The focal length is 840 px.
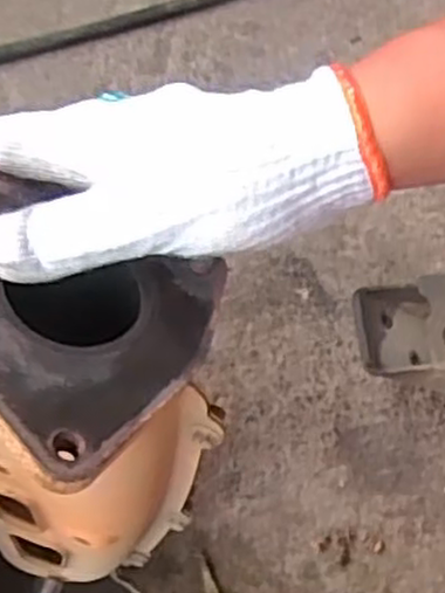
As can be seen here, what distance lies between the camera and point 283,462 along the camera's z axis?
688mm

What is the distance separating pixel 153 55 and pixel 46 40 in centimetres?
11.0

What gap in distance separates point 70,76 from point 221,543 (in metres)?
0.51

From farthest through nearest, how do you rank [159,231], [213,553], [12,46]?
[12,46], [213,553], [159,231]

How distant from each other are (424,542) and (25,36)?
0.65 meters

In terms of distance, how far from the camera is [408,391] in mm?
716

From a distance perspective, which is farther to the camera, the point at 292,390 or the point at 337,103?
the point at 292,390

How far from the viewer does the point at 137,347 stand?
311mm

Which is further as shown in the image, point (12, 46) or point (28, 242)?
point (12, 46)

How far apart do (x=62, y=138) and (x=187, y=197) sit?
0.06 m

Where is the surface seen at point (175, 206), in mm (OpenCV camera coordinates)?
(-17, -31, 304)

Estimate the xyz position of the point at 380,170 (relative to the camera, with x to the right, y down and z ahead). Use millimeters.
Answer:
(58, -46, 311)

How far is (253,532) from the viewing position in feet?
2.17

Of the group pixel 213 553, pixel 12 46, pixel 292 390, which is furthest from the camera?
pixel 12 46

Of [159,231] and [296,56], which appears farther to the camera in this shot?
[296,56]

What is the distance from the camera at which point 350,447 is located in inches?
27.32

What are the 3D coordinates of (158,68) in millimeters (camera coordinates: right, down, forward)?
(-65, -233, 907)

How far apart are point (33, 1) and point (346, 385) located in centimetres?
54.2

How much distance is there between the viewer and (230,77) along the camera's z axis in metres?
0.91

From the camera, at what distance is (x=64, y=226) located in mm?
309

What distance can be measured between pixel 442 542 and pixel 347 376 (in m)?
0.16

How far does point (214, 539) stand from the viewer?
657 millimetres

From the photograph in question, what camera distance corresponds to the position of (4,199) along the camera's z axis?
1.093ft
